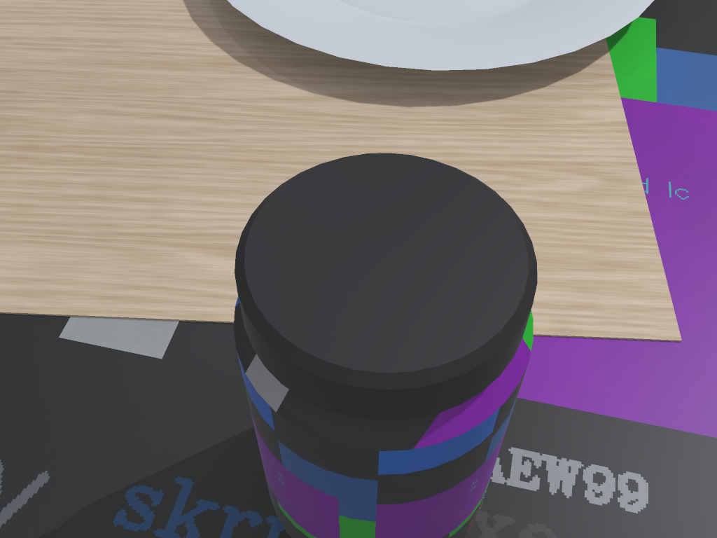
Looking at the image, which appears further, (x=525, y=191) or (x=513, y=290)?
(x=525, y=191)

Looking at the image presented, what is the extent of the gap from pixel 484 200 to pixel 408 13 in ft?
0.758

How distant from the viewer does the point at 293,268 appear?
14.0 centimetres

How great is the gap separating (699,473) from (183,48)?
26.8cm

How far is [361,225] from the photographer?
0.480ft

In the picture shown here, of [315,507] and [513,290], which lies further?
[315,507]

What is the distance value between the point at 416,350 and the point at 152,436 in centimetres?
12.8

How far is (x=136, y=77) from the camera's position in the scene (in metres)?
0.333

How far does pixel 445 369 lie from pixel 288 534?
0.106 metres

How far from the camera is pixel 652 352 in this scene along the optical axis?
247 mm

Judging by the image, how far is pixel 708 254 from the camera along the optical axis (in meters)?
0.272

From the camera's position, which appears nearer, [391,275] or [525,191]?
[391,275]

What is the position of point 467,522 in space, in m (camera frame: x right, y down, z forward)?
(0.027, 0.064, 0.194)

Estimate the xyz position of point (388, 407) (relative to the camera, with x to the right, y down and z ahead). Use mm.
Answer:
(5, 24, 131)

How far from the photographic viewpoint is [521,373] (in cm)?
14.9

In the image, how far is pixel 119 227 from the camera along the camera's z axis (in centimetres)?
27.9

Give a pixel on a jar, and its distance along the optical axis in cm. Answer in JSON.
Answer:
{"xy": [382, 344], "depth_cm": 13.0}

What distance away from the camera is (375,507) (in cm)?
16.0
